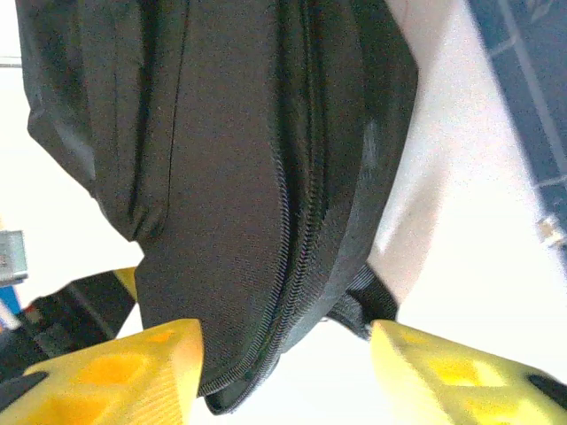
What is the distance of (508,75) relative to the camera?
11.9 cm

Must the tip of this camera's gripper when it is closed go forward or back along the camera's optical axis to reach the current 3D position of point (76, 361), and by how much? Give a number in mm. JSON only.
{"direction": "back", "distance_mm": 26}

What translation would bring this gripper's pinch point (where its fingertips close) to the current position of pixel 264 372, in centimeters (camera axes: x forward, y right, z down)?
(6.0, -0.9, 3.8)

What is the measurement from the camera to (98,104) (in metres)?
0.25

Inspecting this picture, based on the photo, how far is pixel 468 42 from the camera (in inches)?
5.17

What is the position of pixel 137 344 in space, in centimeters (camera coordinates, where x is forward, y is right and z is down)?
(7.5, -3.1, 2.9)

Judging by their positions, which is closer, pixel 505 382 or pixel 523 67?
pixel 505 382

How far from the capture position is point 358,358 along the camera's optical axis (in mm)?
219

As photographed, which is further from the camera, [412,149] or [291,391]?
[291,391]

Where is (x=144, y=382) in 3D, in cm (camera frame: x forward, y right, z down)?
(6.1, -2.4, 3.0)

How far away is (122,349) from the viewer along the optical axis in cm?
7.3

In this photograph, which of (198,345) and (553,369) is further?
(553,369)

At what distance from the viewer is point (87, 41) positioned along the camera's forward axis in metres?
0.23

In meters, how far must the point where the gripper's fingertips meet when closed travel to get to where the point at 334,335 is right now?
0.15

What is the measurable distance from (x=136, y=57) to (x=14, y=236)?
0.596 ft

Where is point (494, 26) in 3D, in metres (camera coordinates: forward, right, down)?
(0.118, 0.073, -0.064)

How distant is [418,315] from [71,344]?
0.827 ft

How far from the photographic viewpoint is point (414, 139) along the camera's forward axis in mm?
156

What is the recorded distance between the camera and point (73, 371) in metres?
0.06

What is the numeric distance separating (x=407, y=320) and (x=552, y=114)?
11.7 centimetres

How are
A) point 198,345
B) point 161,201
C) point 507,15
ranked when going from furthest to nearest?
1. point 161,201
2. point 507,15
3. point 198,345

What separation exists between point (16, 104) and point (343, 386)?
0.71 m

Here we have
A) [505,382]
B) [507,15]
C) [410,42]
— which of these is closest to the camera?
[505,382]

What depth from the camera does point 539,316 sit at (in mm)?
139

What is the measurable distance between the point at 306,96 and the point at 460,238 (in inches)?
3.65

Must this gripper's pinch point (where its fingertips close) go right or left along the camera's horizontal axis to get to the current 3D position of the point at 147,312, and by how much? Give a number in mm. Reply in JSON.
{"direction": "left", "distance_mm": 104}

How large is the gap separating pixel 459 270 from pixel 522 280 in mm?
24
